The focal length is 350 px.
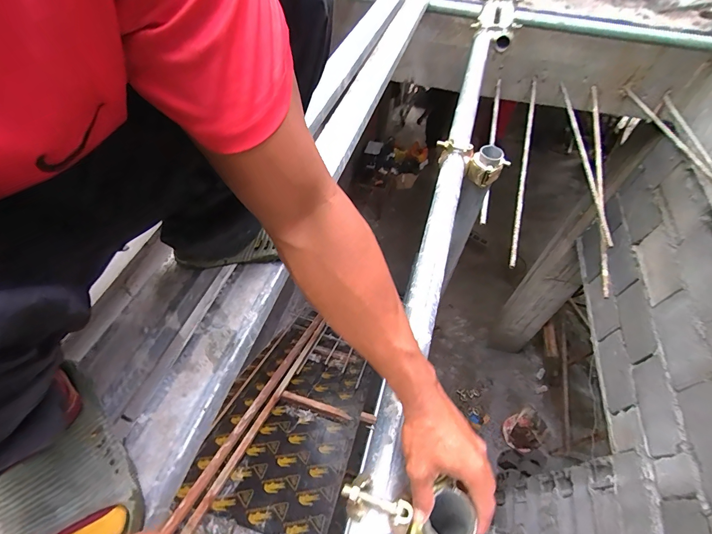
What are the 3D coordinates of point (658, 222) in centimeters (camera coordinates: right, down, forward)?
(180.1, -26.3, 209.8)

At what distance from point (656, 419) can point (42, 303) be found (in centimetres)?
239.3

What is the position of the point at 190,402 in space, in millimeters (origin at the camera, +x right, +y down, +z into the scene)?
(-212, 174, 450)

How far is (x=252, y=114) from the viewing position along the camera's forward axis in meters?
0.22

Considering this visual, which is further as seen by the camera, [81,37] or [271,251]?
[271,251]

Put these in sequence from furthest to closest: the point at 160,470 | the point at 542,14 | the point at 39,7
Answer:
the point at 542,14 > the point at 160,470 > the point at 39,7

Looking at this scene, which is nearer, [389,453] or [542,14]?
[389,453]

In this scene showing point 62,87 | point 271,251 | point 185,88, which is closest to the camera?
point 62,87

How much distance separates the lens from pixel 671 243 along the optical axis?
6.282ft

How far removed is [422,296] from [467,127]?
1.845 feet

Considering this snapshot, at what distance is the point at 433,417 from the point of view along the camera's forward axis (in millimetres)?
344

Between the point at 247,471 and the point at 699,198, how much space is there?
290.4 centimetres

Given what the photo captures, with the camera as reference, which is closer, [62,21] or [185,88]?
[62,21]

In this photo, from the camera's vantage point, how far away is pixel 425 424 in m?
0.34

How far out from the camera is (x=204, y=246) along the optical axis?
466 mm

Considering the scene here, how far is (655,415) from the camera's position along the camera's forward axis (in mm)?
1760

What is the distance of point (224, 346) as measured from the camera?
49.6 centimetres

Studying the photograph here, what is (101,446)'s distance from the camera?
381 mm

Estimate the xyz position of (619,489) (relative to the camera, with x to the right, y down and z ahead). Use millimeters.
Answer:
(1410, 1192, 1883)

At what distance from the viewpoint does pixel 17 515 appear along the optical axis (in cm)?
33.4

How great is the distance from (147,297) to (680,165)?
257.2 cm

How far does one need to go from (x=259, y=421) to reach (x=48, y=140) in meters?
2.81

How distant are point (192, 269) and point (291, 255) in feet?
1.12
